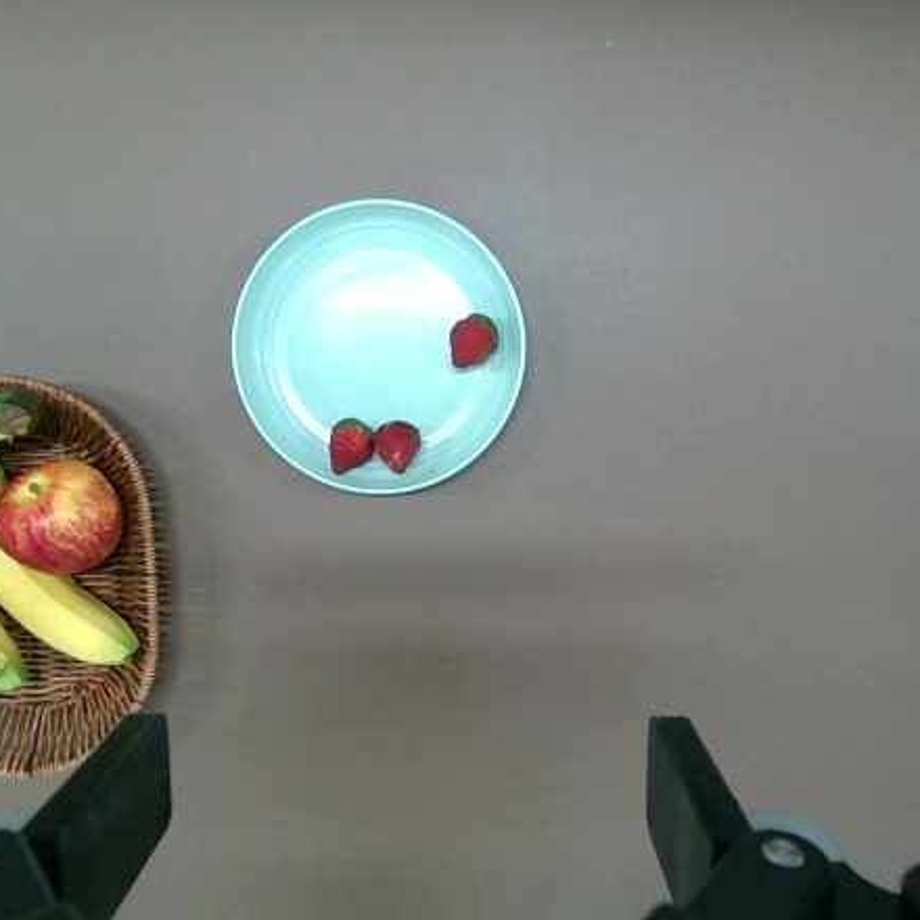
Question: Fingertips to the apple at (59, 517): how far? Give it in cm.
Answer: I estimate 42.3 centimetres.

Question: Would the plate at (352, 304) remain out ahead of the end effector after it moves 70 centimetres forward? Reply YES or NO.
Answer: NO

Question: L/R offset to the strawberry at (471, 333) from the tips? Give it in cm.
Answer: Probably 1.6 centimetres to the right.

Question: Is the plate at (352, 304) leftward or rightward of the gripper?
Answer: Left, that's it.

Question: I'd like the distance from the camera to the strawberry at (471, 333). Give it in cm.
Answer: 53.4 centimetres, roughly.

